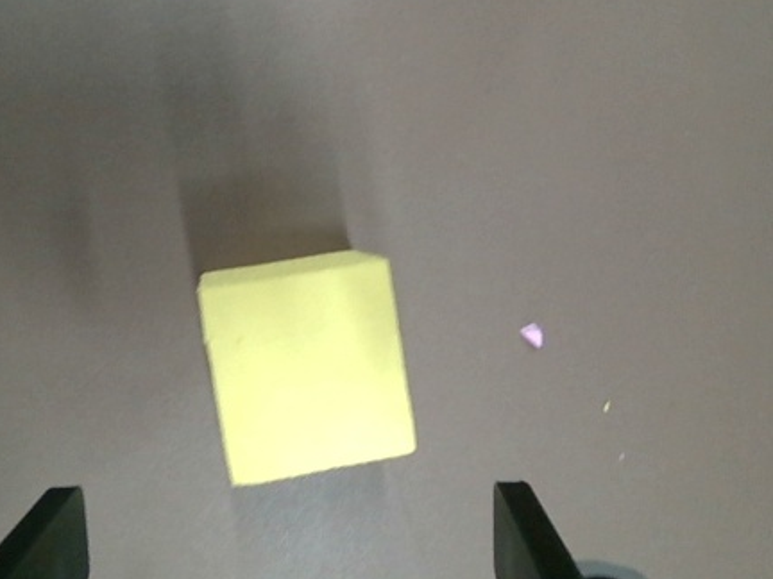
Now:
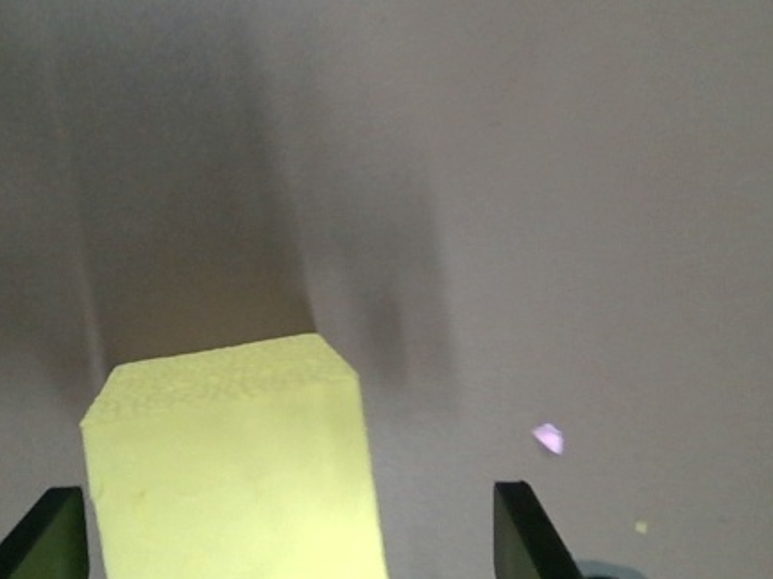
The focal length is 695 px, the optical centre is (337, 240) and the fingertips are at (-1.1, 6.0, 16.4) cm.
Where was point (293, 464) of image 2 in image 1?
[344, 323]
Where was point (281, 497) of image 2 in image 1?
[336, 345]
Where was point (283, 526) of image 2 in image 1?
[337, 364]
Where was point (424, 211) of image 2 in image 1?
[434, 156]
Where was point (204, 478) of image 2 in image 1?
[283, 330]
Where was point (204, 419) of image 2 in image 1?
[281, 290]
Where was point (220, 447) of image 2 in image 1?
[294, 309]
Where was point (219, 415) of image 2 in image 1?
[292, 287]
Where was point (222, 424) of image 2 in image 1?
[295, 293]
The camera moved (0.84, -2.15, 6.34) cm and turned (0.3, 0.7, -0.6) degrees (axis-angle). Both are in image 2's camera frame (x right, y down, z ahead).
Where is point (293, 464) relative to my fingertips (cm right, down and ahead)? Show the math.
In image 1: (344, 323)
Lens distortion: small
Without the rotation = (344, 323) rotated by (-0.3, -0.7, 0.6) degrees = (335, 327)
Disparity in y = 327 - 464 = -137 px
Pixels from centre = 327 - 240 = 87 px
Depth = (focal length * move down - pixels from centre * move ahead) / disparity = (695 * (-2.15) - 87 * 6.34) / (-137) = (-1494.25 - 551.58) / (-137) = -2045.83 / (-137) = 14.9 cm
Right of the camera = (x - centre x) * depth / focal length = (293 - 337) * 14.9 / 695 = -0.9 cm
Down from the camera = (y - centre y) * depth / focal length = (464 - 240) * 14.9 / 695 = 4.8 cm
Offset = (right, down, depth) - fingertips = (-0.9, 4.8, 14.9) - (-1.1, 6.0, 16.4) = (0.2, -1.2, -1.5) cm
If I closed now, would that point be between the fingertips? maybe
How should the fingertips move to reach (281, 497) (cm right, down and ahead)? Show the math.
In image 1: (336, 345)
Lens distortion: small
Without the rotation = (336, 345) rotated by (-0.3, -0.7, 0.6) degrees = (326, 349)
Disparity in y = 349 - 497 = -148 px
Pixels from centre = 349 - 240 = 109 px
Depth = (focal length * move down - pixels from centre * move ahead) / disparity = (695 * (-2.15) - 109 * 6.34) / (-148) = (-1494.25 - 691.06) / (-148) = -2185.31 / (-148) = 14.8 cm
Right of the camera = (x - centre x) * depth / focal length = (281 - 337) * 14.8 / 695 = -1.2 cm
Down from the camera = (y - centre y) * depth / focal length = (497 - 240) * 14.8 / 695 = 5.5 cm
Offset = (right, down, depth) - fingertips = (-1.2, 5.5, 14.8) - (-1.1, 6.0, 16.4) = (-0.1, -0.5, -1.6) cm
If I closed now, would that point be between the fingertips? yes
